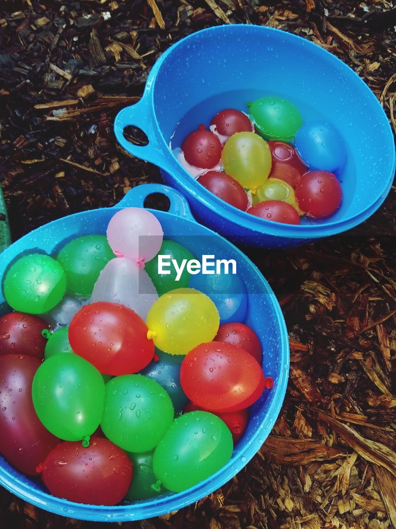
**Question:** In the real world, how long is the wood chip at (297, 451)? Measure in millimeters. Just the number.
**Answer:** 95

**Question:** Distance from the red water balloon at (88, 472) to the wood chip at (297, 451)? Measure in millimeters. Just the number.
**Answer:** 279

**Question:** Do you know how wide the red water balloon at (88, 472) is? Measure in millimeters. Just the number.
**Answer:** 83

